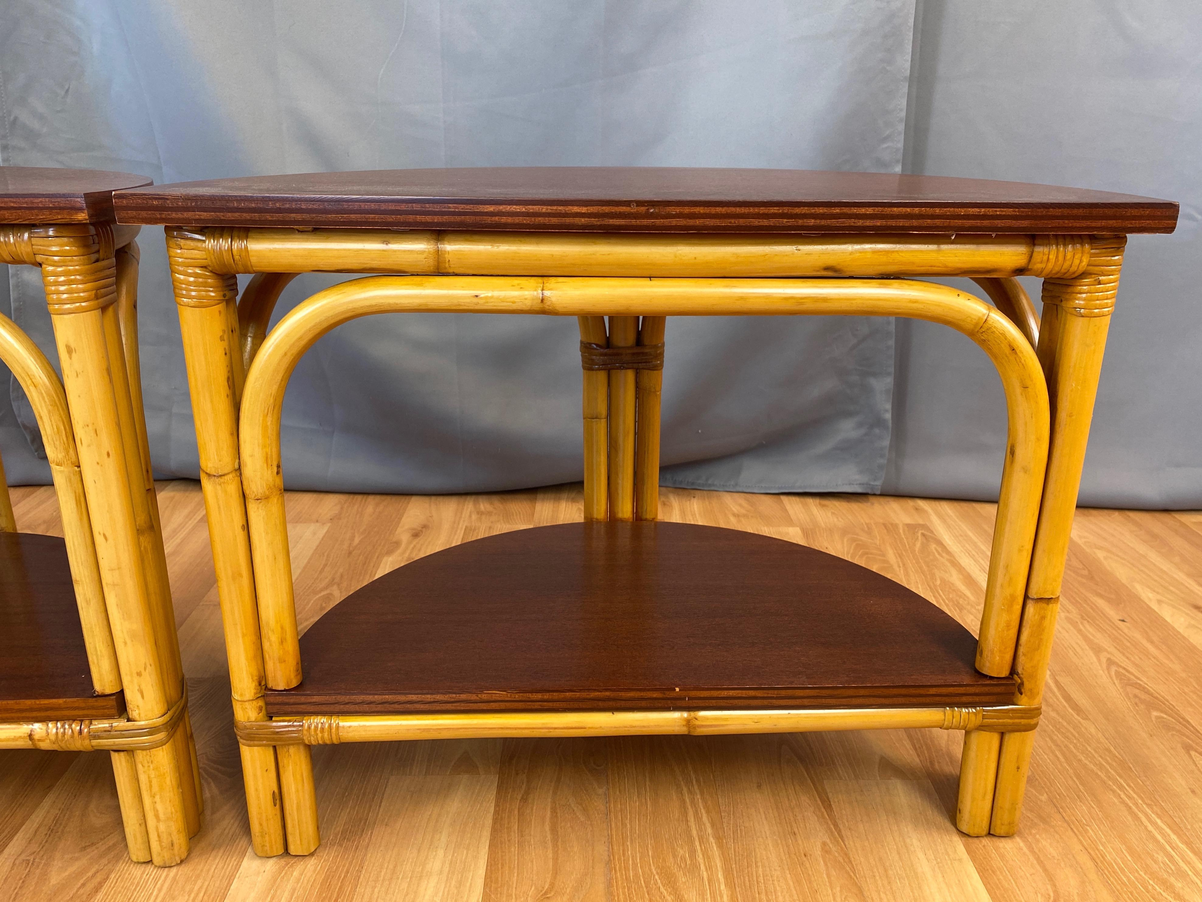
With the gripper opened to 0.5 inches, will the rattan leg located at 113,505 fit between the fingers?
No.
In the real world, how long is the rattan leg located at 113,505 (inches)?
Around 17.6 inches.
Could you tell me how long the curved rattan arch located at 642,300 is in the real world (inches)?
Around 21.3 inches.
